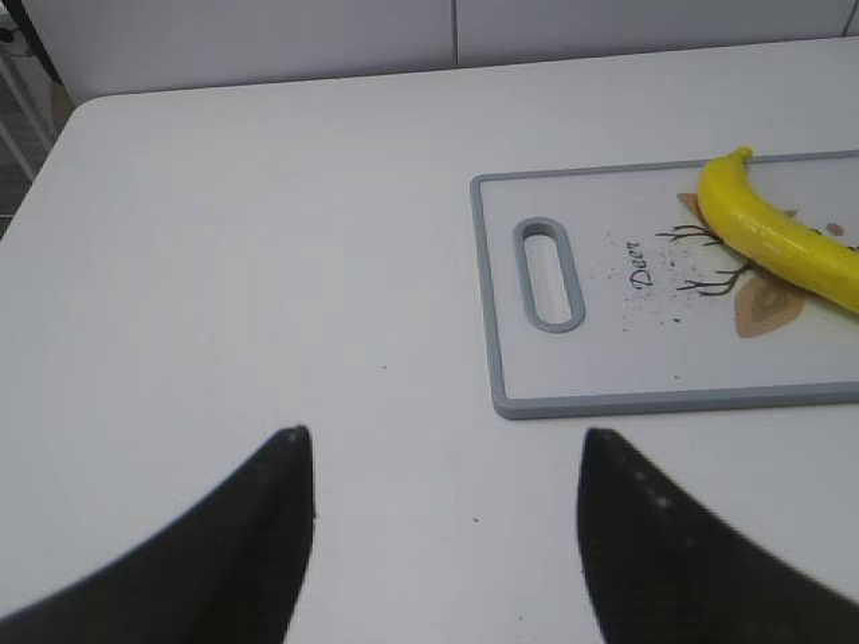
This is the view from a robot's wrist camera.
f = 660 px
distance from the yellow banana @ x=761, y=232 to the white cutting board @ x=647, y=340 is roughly 111 mm
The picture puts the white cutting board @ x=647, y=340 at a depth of 431 mm.
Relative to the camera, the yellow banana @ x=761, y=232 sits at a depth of 449 mm.
